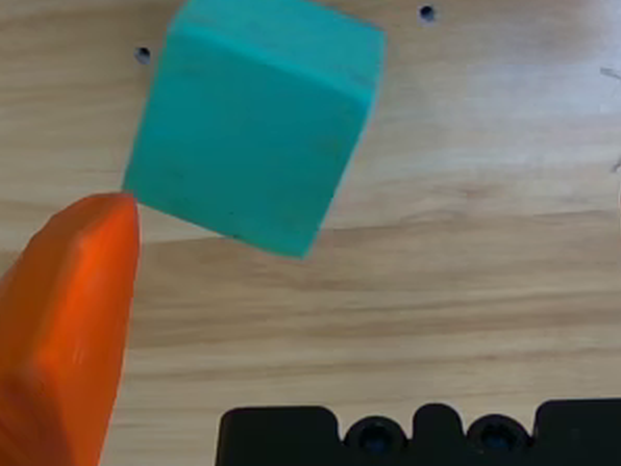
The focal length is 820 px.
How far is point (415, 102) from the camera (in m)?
0.19
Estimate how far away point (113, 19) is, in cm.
19.2
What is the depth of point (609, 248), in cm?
20.6
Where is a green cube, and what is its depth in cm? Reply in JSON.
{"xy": [265, 80], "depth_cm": 15.1}
